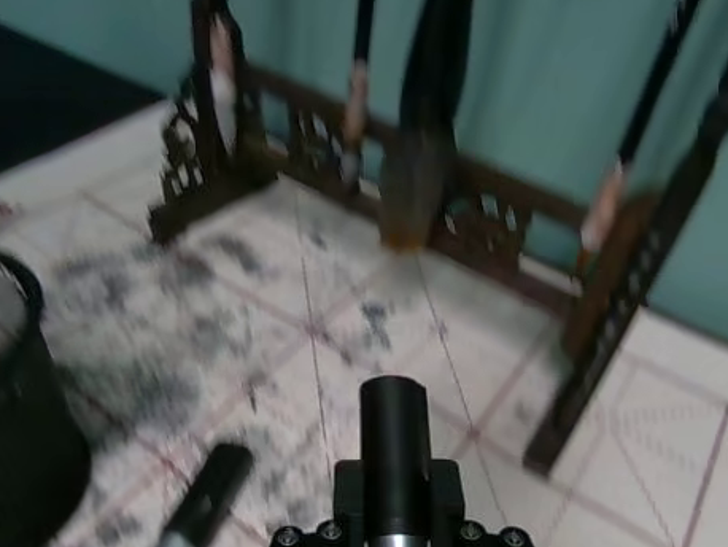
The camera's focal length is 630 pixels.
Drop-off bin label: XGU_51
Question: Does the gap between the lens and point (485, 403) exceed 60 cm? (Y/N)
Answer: N

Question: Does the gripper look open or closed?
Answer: The gripper looks closed around something.

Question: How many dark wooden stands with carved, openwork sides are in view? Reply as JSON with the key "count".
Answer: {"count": 1}

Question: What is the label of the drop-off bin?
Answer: The drop-off bin label is XGU_51.

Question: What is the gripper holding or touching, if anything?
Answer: It appears to be holding a cylindrical object with a black end, like a capped marker.

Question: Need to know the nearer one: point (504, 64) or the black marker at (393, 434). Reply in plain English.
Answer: Should be the black marker at (393, 434).

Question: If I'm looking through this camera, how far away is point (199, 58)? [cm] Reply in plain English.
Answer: Estimated at 32.8 cm.

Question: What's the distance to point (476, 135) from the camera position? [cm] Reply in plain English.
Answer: Depth: 39.1 cm.

